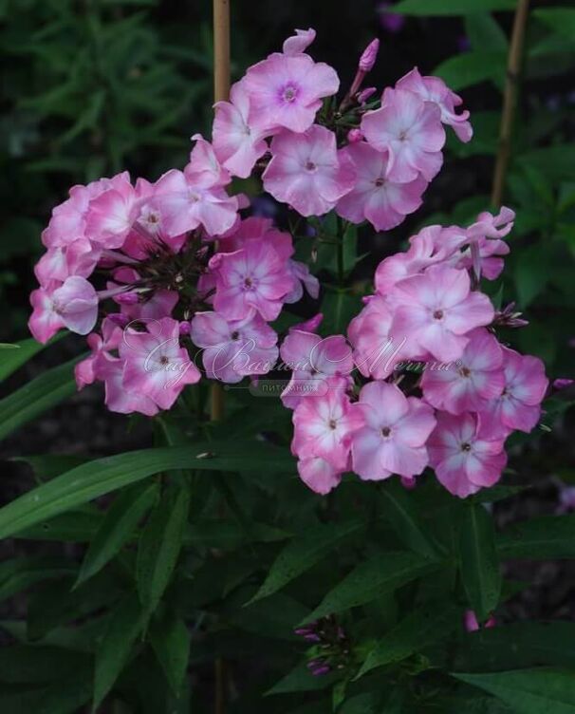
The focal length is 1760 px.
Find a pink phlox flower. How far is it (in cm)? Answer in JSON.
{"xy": [437, 311], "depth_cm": 59.2}
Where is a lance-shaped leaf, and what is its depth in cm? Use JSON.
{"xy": [374, 581], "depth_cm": 64.4}
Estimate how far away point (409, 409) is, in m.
0.598
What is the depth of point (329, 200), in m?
0.616
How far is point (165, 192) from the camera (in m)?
0.624
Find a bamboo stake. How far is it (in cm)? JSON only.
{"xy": [216, 387], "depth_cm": 69.8}
